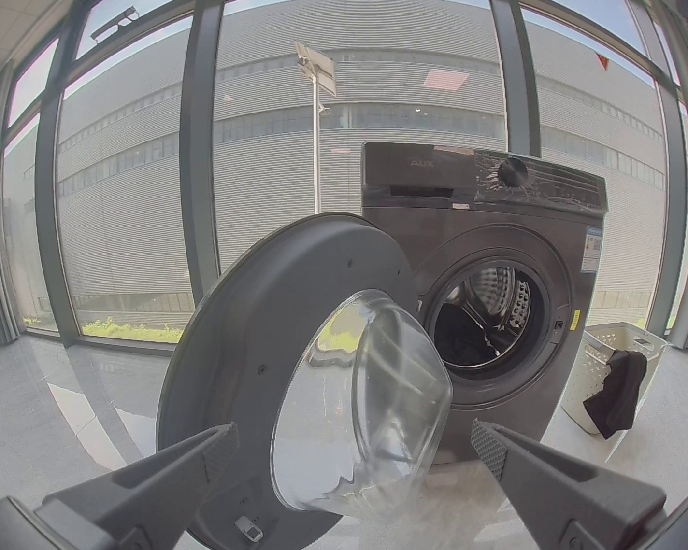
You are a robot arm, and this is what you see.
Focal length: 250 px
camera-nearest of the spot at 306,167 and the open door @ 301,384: The open door @ 301,384
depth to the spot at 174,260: 1141 millimetres
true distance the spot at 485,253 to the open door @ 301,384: 446 millimetres
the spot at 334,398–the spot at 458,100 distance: 1283 millimetres
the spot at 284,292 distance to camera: 180 millimetres
